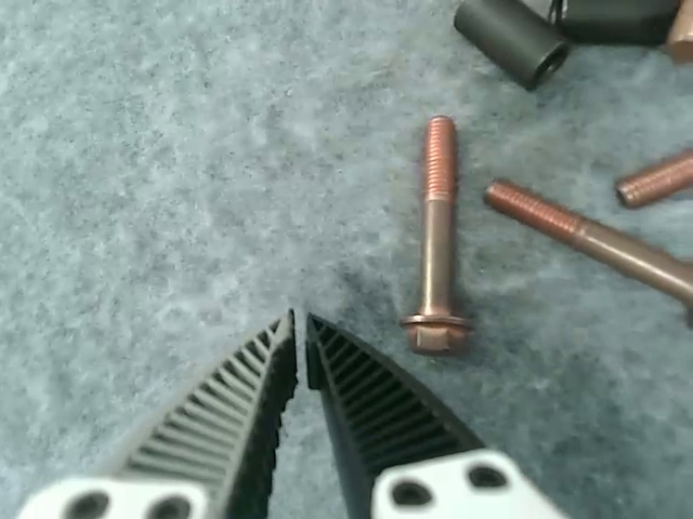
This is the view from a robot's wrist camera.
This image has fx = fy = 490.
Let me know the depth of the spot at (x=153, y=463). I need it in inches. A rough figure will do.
Roughly 3 inches from the viewpoint.

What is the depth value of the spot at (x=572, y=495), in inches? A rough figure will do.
Maybe 5 inches.

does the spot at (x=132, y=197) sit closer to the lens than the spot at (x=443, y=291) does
Nope.

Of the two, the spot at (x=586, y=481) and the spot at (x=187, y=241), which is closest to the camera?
The spot at (x=586, y=481), it seems.

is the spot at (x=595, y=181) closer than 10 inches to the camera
Yep.

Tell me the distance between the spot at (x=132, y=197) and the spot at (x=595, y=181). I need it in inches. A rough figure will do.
My estimate is 6 inches.

